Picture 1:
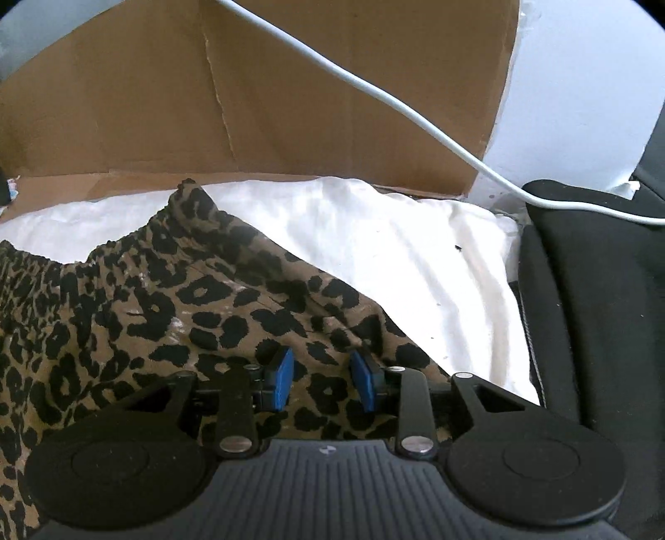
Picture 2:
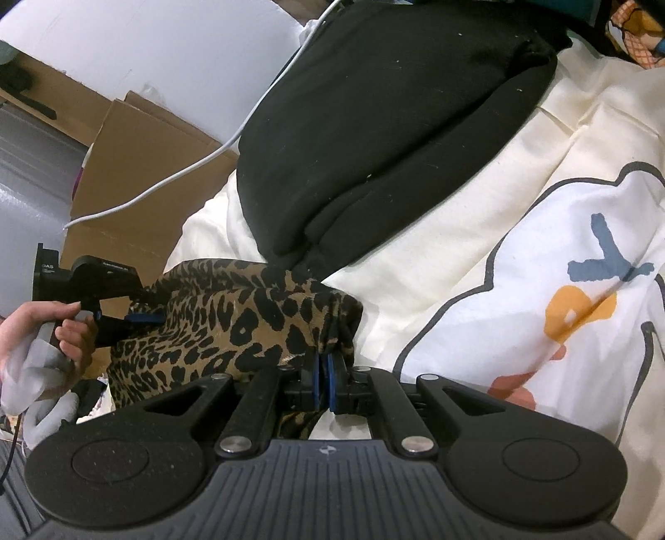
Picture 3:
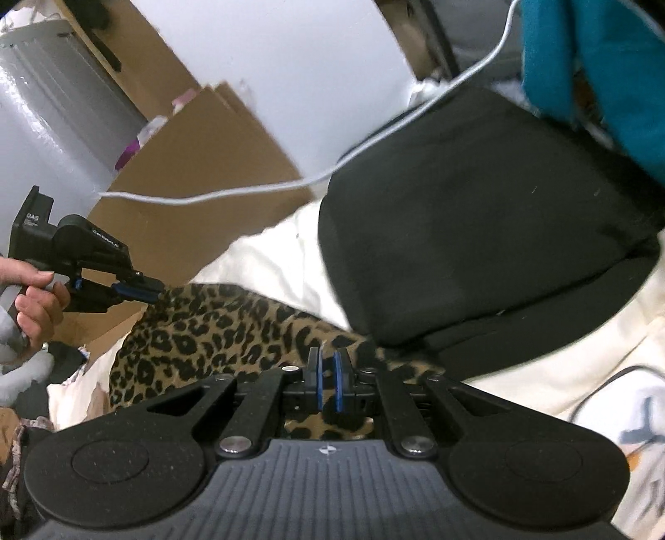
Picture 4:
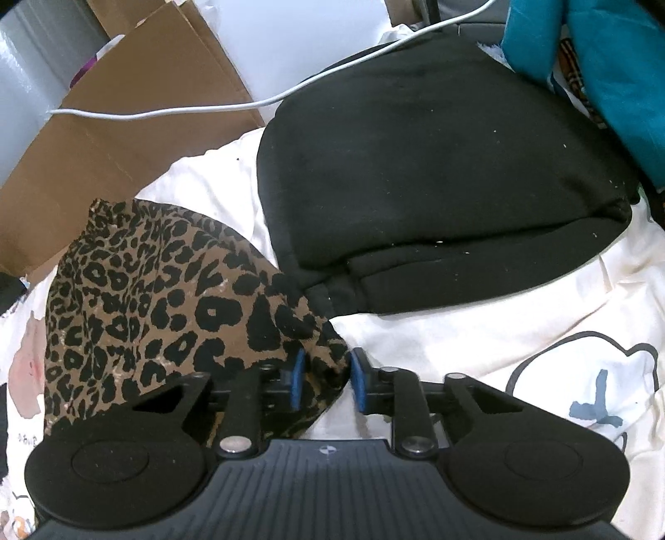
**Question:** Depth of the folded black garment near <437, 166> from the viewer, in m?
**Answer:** 0.166m

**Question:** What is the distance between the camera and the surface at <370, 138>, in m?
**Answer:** 0.194m

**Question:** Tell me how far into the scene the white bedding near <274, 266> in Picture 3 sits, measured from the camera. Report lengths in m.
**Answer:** 0.331m

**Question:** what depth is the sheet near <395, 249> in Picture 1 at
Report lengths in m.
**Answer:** 0.215m

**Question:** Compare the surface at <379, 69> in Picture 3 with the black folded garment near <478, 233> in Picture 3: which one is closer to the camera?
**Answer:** the black folded garment near <478, 233> in Picture 3

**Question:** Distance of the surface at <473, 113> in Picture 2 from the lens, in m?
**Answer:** 0.125m

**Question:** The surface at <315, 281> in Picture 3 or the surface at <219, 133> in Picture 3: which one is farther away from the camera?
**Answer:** the surface at <219, 133> in Picture 3

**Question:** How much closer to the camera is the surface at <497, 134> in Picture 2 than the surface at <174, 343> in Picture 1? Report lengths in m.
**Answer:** 0.036m

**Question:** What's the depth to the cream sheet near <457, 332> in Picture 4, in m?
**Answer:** 0.141m

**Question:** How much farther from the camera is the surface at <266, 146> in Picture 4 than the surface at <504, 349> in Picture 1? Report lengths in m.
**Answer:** 0.084m

